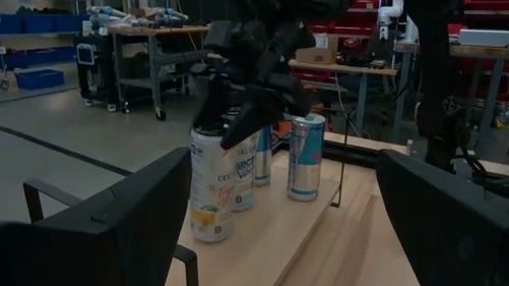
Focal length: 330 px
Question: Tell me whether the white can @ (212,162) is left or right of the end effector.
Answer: Left

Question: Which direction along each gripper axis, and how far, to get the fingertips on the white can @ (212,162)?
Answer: 7.2 cm to the left; 14.0 cm down; 25.3 cm forward

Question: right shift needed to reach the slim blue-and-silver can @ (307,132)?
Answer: Yes

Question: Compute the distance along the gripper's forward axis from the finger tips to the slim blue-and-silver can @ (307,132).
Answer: Roughly 36.2 cm

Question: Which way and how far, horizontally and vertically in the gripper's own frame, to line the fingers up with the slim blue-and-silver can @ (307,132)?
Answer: 5.5 cm to the right; 14.9 cm down

